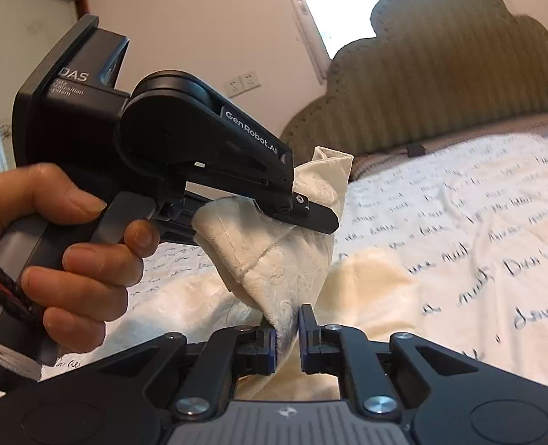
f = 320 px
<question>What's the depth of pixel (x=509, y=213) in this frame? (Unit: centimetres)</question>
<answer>29 centimetres</answer>
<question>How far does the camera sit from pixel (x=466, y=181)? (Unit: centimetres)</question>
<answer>45 centimetres</answer>
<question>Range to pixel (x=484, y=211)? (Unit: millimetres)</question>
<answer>322 millimetres</answer>
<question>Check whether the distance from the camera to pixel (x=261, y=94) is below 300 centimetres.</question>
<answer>Yes</answer>
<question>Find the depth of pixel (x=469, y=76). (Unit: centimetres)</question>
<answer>126 centimetres</answer>
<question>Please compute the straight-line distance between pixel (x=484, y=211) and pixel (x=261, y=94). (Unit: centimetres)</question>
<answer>139 centimetres</answer>
